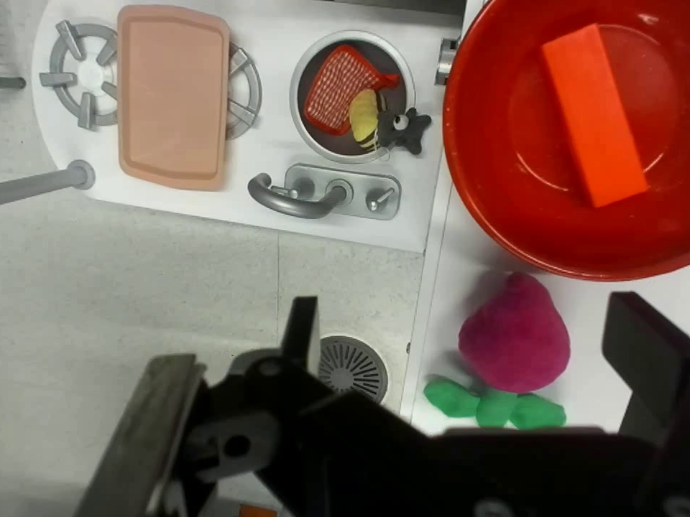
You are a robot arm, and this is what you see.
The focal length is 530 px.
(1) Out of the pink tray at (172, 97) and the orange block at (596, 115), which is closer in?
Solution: The orange block
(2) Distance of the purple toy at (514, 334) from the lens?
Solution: 291 mm
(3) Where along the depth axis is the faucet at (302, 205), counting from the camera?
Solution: 568 mm
